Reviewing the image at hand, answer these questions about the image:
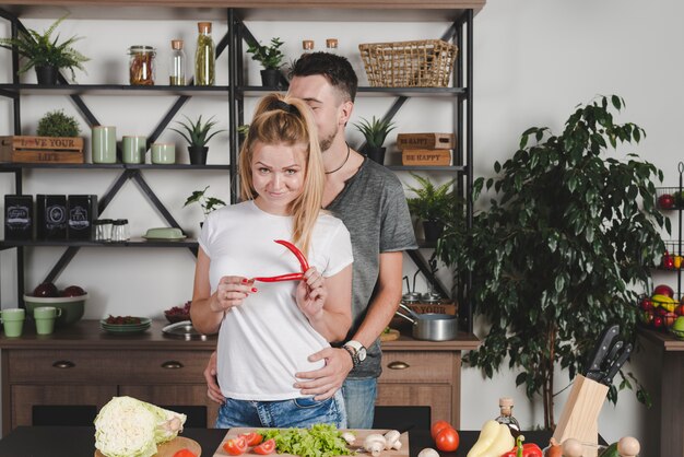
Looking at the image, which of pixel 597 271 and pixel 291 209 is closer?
pixel 291 209

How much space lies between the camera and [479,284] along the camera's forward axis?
3652 millimetres

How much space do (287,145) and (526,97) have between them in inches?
95.4

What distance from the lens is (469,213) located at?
149 inches

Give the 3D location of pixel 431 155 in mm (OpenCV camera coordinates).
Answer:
(408, -333, 3803)

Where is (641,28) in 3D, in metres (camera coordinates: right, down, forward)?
(1.46, -0.97, 4.05)

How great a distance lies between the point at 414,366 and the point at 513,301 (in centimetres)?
51

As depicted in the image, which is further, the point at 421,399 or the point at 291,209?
the point at 421,399

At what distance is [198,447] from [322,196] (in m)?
0.72

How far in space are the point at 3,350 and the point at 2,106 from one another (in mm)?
1217

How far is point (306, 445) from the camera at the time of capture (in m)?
1.68

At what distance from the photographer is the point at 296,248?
1.89 meters

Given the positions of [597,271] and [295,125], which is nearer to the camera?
[295,125]

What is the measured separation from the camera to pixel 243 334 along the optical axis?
1940 mm

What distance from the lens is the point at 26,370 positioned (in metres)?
3.60

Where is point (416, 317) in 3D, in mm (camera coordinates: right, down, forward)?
(326, 387, 3611)

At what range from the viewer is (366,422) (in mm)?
2352

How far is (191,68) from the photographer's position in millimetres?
4043

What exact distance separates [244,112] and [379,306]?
197 centimetres

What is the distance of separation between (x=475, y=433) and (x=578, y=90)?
8.37 feet

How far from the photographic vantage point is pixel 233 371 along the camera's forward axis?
6.39ft
